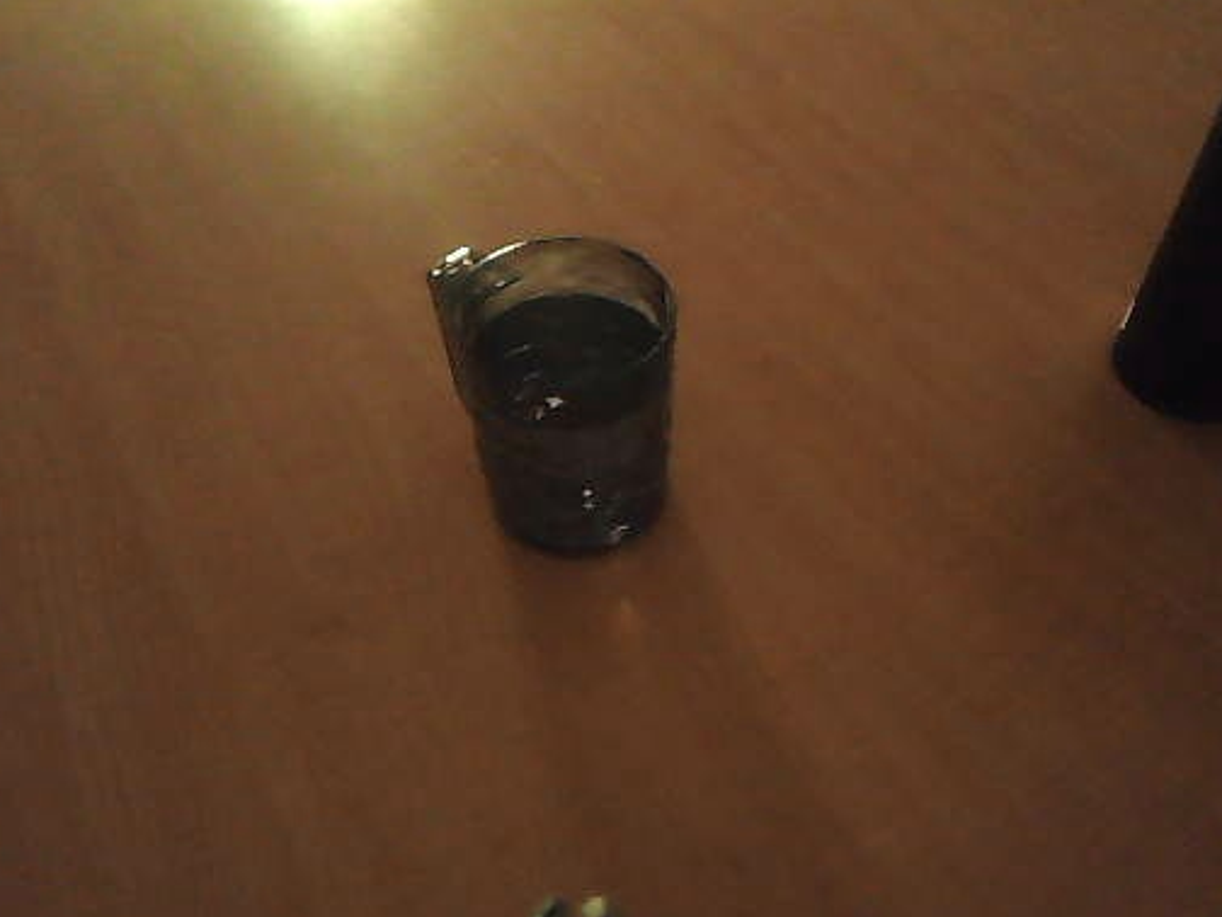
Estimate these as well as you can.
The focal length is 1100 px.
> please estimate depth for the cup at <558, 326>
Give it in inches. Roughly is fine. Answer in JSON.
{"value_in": 17}
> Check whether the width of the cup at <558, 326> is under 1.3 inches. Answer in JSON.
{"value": false}
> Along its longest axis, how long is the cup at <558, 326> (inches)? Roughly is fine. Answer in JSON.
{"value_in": 5}
